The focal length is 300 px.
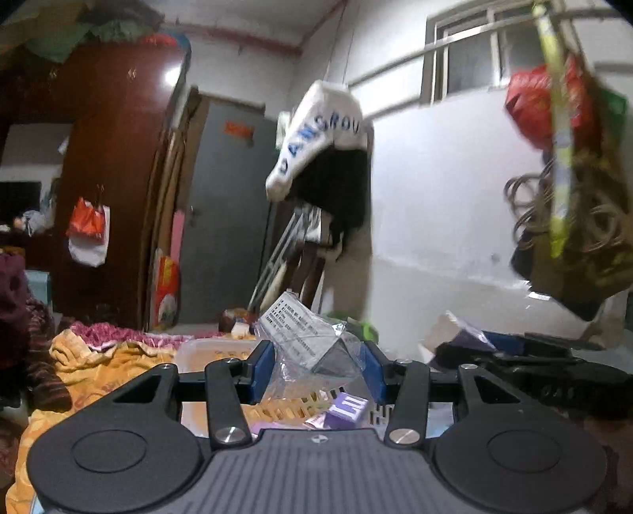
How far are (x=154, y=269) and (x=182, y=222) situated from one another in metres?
0.479

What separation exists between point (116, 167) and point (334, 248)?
1706 millimetres

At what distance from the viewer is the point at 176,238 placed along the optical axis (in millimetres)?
2331

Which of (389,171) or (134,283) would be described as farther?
(134,283)

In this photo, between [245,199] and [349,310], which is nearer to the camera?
[349,310]

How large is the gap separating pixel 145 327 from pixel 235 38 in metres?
2.889

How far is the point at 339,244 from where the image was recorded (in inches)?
55.82

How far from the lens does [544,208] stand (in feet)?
1.426

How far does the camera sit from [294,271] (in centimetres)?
181.1

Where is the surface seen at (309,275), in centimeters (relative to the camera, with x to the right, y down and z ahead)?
(-3.6, -2.9, 164.9)

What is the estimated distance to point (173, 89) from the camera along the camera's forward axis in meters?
1.719

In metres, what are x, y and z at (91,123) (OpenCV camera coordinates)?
(-1.681, -1.176, 1.477)

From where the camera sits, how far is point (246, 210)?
8.332 ft

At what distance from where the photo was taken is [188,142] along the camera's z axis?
226.2cm

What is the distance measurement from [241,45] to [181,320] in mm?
2824

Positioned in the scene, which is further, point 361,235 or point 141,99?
point 141,99

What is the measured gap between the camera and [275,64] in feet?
8.100

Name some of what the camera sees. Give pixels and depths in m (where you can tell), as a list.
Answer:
- clear plastic packet (305, 344)
- white basket (210, 348): 0.318 m
